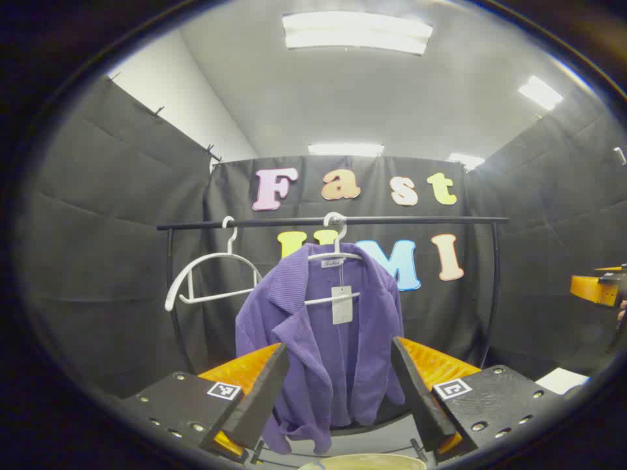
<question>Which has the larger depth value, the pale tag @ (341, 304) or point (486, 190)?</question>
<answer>It's point (486, 190).</answer>
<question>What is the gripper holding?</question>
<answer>The gripper doesn't appear to be holding anything.</answer>
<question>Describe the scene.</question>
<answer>A purple garment hangs on a white hanger from a black rail, with an empty white hanger to its left. Behind it, colourful letters are attached to black fabric that also covers the side walls. Two black and orange gripper jaws reach in from the bottom, and bright lights are on the ceiling.</answer>
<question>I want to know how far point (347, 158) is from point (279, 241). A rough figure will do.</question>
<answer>Around 79 cm, point to point.</answer>
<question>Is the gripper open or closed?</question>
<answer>The gripper is open, with a wide gap between its jaws.</answer>
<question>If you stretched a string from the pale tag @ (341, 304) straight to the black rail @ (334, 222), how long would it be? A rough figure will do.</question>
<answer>Best guess: 21 cm.</answer>
